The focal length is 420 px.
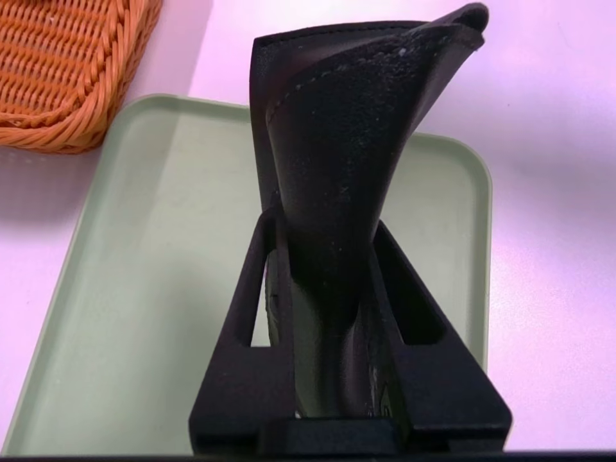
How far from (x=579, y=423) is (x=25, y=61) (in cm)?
45.2

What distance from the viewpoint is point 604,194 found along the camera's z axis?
30.3cm

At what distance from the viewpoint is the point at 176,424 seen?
0.793ft

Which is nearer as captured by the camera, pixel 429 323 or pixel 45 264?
pixel 429 323

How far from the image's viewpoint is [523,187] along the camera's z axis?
0.989 feet

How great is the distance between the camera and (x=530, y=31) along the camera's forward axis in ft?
1.128

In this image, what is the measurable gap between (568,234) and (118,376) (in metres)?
0.312

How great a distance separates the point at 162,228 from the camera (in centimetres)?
27.7

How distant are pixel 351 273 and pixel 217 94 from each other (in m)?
0.253

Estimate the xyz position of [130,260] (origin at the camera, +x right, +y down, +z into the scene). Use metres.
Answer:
(-0.118, 0.019, 0.269)

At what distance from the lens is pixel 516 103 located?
0.322m

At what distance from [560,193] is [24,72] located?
40.2cm

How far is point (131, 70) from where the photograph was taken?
0.977 feet

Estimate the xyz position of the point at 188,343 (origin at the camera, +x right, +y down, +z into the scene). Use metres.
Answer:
(-0.075, 0.071, 0.256)

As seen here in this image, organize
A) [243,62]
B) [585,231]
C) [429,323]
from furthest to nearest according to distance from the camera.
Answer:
[243,62] > [585,231] > [429,323]

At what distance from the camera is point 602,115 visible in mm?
323

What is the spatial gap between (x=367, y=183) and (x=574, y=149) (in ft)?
0.959

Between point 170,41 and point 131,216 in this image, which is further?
point 170,41

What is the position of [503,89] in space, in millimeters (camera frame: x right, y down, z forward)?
(150, -109, 326)

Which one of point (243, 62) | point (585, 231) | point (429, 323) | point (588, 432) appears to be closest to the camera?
point (429, 323)

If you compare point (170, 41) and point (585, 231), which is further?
point (170, 41)

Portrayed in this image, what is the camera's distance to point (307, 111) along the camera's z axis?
0.087 m

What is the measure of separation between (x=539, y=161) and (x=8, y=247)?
1.244 feet
